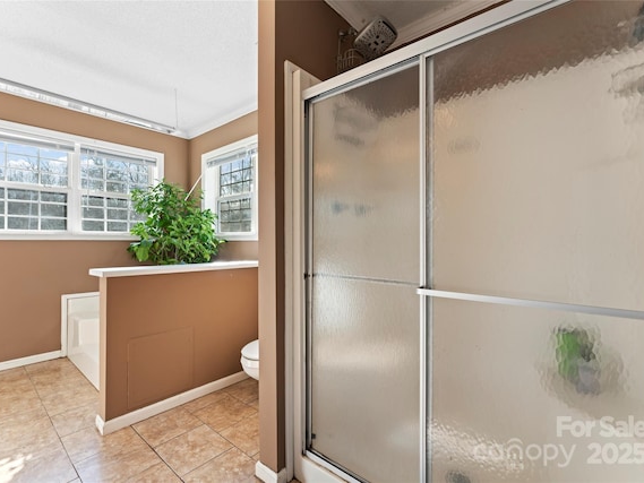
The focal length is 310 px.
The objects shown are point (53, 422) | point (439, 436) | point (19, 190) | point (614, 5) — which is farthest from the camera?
point (19, 190)

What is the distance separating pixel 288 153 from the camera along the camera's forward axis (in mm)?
1538

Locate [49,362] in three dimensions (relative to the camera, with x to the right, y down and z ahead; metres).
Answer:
(-2.67, 1.18, 2.89)

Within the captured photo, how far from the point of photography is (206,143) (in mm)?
3745

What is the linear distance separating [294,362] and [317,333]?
20 centimetres

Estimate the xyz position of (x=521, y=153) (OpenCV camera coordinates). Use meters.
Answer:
(0.64, -0.28, 1.00)

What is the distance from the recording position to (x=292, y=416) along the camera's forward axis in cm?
155

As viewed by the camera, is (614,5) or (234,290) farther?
(234,290)

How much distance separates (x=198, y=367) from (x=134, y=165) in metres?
2.63

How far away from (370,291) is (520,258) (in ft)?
1.88

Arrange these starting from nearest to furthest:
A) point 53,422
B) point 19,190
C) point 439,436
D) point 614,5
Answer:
point 614,5 < point 439,436 < point 53,422 < point 19,190

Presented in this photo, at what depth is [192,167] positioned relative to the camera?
3946mm

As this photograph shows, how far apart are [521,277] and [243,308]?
2.15 metres

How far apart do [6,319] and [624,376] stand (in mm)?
4198

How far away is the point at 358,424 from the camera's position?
140 cm

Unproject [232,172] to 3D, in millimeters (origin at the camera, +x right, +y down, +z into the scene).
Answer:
(-1052, -807, 3525)

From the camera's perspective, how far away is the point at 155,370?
6.82ft

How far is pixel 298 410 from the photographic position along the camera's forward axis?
5.05 ft

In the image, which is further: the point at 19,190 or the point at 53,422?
the point at 19,190

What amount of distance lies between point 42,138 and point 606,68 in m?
4.15

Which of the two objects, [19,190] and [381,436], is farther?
[19,190]

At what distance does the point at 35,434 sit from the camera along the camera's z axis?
1.81 metres

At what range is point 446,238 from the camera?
1.14 meters
